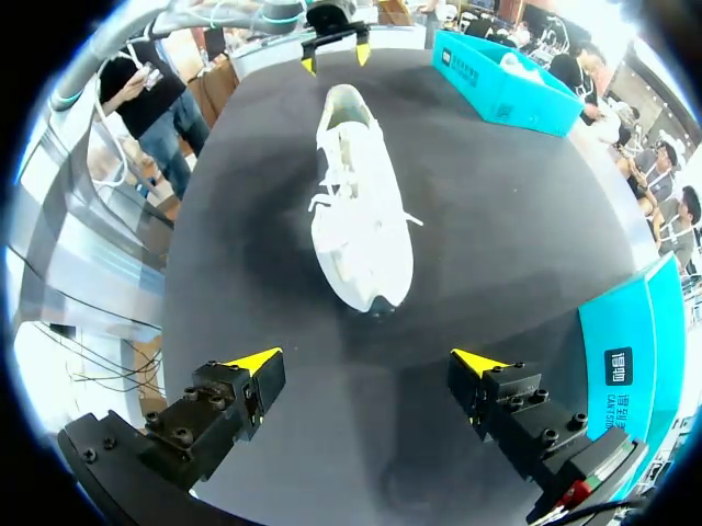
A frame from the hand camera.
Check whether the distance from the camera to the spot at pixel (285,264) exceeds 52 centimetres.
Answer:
No.
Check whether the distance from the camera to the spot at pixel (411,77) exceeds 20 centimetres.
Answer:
Yes.
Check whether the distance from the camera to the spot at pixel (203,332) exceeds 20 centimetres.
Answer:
Yes.
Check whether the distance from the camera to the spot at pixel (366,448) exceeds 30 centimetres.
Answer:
No.
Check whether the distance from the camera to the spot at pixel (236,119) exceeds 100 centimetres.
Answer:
No.
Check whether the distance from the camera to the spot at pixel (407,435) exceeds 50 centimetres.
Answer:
No.
